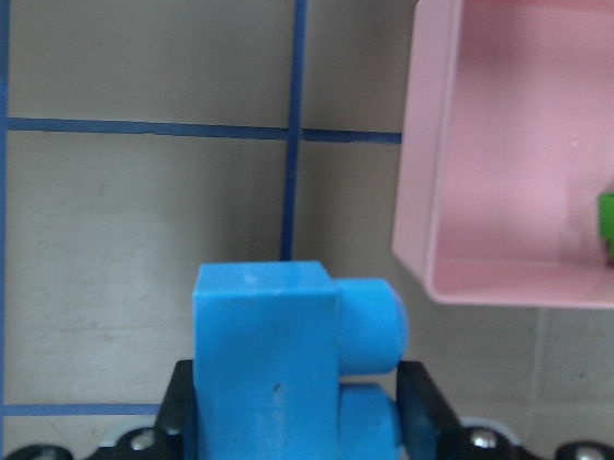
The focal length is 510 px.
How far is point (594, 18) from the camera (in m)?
0.428
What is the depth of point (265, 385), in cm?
13.0
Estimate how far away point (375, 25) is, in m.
0.431
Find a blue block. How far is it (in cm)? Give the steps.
Position in the image: (280, 328)
Opposite edges: (194, 361), (398, 361)
Size in the image = 398 - 194 = 204 px
Physical size ≈ 5.5 cm
Distance = focal length * physical size / size in the image = 510 * 5.5 / 204 = 13.8 cm
